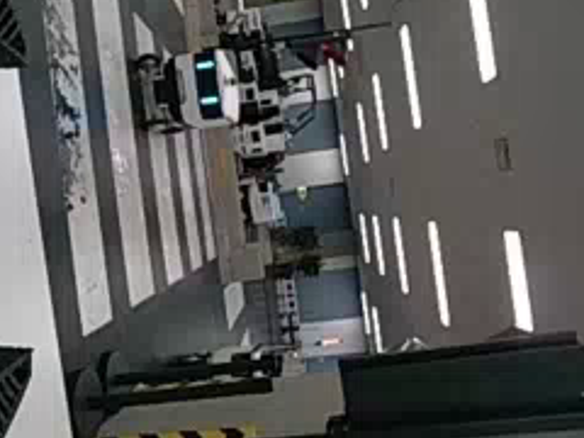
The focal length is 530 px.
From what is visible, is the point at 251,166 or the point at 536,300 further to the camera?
the point at 251,166

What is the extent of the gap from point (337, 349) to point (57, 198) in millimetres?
13710

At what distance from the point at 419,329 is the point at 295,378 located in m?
5.474

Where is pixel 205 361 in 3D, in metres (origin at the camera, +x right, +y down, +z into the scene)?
(-0.714, 1.157, 4.276)

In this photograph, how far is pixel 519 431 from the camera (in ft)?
5.061

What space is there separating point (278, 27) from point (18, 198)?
15292mm

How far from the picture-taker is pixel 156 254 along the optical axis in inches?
154.39

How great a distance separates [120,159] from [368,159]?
7.947 metres

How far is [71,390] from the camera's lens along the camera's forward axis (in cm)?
228.0

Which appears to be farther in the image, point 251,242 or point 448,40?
point 251,242

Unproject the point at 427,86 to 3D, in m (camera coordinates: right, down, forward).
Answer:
(1.471, -1.481, 6.061)

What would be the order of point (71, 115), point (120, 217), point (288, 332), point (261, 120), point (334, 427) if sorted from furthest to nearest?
point (288, 332), point (261, 120), point (120, 217), point (71, 115), point (334, 427)

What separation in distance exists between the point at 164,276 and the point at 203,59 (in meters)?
1.704

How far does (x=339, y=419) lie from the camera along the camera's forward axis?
64.77 inches

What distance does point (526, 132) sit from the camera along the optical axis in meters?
3.785

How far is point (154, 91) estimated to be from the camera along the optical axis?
13.262ft

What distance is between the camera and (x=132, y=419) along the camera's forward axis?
2615 millimetres

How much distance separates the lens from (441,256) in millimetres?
6448

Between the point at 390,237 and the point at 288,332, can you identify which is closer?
the point at 390,237

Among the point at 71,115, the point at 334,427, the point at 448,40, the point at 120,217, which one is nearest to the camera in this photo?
the point at 334,427

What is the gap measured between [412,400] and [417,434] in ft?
0.355

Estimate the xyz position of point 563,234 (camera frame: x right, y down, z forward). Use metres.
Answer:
(1.654, 0.093, 3.492)

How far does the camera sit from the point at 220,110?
13.240 feet
